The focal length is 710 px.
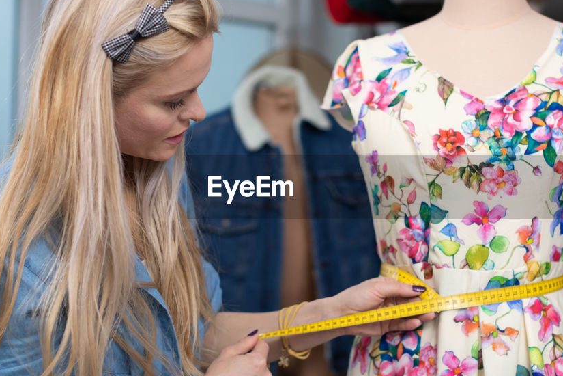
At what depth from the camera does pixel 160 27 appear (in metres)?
1.00

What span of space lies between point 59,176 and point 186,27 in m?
0.27

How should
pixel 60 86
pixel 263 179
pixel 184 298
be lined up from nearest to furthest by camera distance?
pixel 60 86, pixel 184 298, pixel 263 179

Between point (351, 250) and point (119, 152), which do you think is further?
point (351, 250)

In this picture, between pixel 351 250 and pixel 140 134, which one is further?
pixel 351 250

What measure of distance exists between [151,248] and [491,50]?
2.23ft

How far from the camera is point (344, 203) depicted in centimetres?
241

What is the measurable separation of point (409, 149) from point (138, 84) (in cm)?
45

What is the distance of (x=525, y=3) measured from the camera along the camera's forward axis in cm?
129

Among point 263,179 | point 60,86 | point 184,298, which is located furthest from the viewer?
point 263,179

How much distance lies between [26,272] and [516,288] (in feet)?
2.46

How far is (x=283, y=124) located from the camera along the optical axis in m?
2.45

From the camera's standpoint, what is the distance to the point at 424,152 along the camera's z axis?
1164 millimetres

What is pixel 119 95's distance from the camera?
1.03 m

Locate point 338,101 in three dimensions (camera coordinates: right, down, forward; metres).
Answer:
(0.11, -0.16, 1.32)

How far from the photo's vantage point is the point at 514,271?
115 cm

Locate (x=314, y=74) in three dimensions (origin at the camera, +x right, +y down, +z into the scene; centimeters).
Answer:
(13, -44, 274)

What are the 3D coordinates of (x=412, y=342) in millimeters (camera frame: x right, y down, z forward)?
(224, 264, 1203)

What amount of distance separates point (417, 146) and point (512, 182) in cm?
17

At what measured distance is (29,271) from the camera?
3.21 feet

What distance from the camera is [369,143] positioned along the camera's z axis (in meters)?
1.23

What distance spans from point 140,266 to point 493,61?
688 millimetres
